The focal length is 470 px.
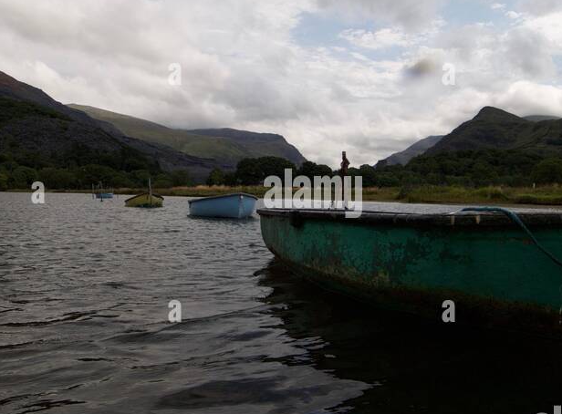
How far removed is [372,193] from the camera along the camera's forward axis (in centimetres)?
7104

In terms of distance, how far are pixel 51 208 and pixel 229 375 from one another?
50.0 m

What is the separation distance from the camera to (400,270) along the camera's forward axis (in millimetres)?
7100

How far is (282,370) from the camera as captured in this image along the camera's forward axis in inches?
213

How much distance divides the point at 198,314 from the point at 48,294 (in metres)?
3.22

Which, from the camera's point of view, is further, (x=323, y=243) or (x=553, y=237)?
(x=323, y=243)

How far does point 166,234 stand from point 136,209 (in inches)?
1129

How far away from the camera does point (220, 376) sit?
520cm

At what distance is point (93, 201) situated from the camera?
247 ft

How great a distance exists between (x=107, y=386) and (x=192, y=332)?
6.82ft

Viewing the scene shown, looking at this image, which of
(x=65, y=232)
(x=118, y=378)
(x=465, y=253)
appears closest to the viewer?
(x=118, y=378)

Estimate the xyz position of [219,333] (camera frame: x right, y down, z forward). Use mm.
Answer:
(-884, 1903, 6921)

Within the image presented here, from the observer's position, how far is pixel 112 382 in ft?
16.4

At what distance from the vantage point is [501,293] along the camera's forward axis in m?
5.97

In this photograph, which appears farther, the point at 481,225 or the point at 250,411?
the point at 481,225

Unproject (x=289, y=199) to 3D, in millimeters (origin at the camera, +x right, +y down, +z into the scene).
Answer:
(751, -402, 32442)

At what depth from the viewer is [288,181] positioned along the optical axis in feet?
206

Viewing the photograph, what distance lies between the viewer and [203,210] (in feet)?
121

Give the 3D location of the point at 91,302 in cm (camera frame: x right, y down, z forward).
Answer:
(-337, 176, 862)

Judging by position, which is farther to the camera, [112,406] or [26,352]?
[26,352]

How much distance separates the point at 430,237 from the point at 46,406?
16.5 ft

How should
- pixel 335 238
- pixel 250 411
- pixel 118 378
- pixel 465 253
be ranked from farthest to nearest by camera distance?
pixel 335 238 > pixel 465 253 > pixel 118 378 > pixel 250 411

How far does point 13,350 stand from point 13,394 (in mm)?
1471
